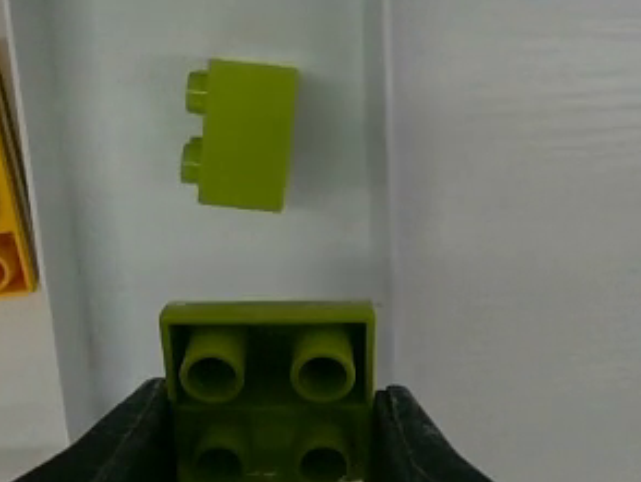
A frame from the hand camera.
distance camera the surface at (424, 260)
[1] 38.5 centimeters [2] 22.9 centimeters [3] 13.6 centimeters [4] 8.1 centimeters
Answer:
[2]
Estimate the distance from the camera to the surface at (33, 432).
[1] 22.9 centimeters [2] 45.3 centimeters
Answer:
[1]
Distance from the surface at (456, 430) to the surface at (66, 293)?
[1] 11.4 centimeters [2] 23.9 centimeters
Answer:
[1]
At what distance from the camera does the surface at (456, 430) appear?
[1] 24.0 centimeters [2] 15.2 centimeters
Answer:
[1]
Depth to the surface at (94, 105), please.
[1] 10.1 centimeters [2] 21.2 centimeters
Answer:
[2]
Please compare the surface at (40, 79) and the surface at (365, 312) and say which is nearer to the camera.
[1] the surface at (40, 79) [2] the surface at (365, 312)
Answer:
[2]
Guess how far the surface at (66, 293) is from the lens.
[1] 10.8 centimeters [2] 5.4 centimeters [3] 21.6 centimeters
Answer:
[3]
